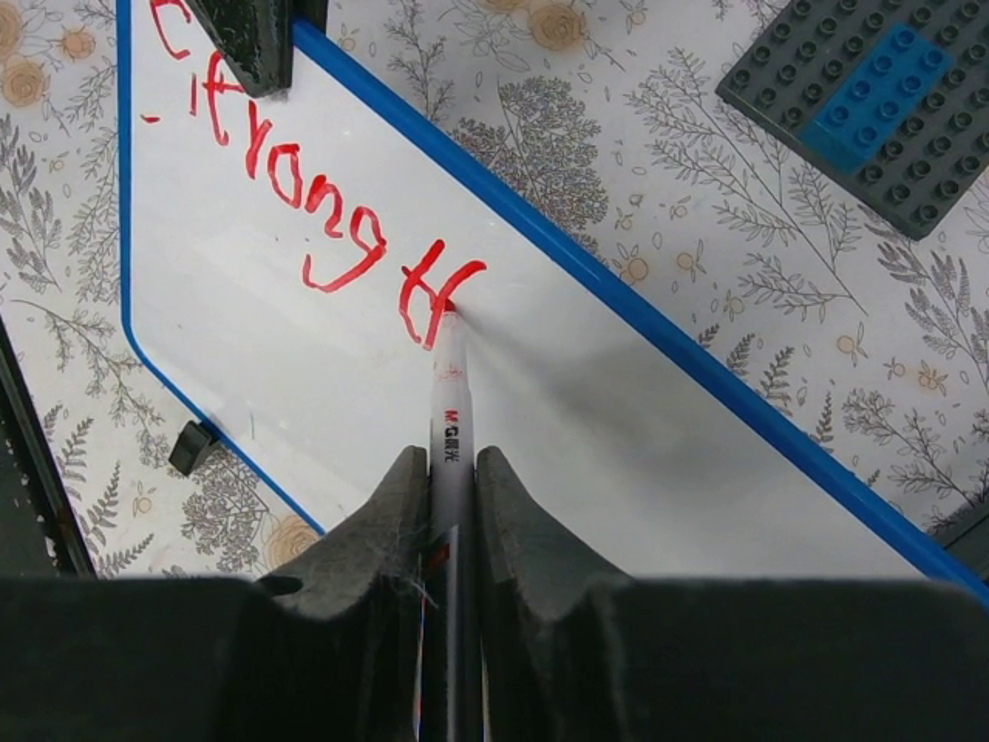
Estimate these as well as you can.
1. Which way, leftward or rightward in the camera's view, must the blue brick located at (906, 62) be slid to knock into the marker located at (452, 634)?
leftward
2. If a zoomed-in crop is centered on the marker located at (452, 634) and I want it on the blue brick located at (906, 62) instead, which way do I slide the crop, right or left?
right
3. Assuming x increases rightward, does the whiteboard located at (274, 331) have a larger x-coordinate than the image's centre pixel?
no
4. If a function returns true when its first argument is nearer the camera, does `check(the marker located at (452, 634), the blue brick located at (906, 62))` return true?
yes
